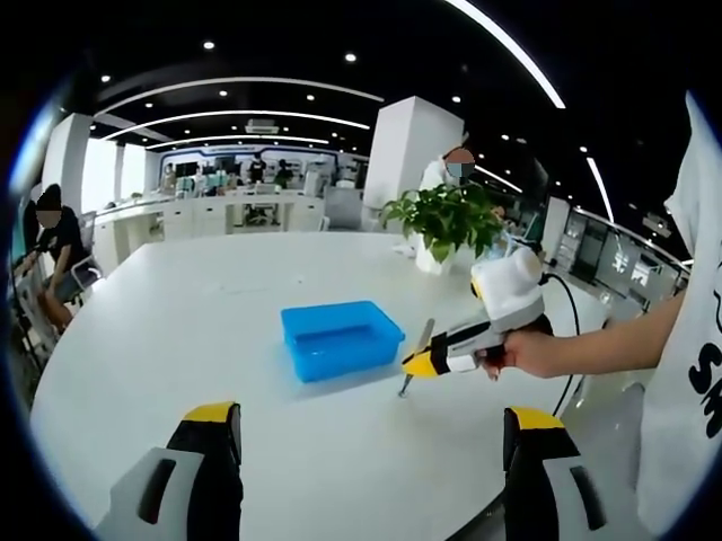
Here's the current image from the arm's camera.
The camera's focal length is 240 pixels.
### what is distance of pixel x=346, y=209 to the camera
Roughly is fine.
Roughly 8 feet.

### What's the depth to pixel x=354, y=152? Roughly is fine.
Roughly 16 feet.

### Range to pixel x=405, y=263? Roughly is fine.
Roughly 3 feet.

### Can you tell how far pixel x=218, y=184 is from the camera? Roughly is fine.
Roughly 13 feet.

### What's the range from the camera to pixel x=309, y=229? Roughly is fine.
Roughly 9 feet.

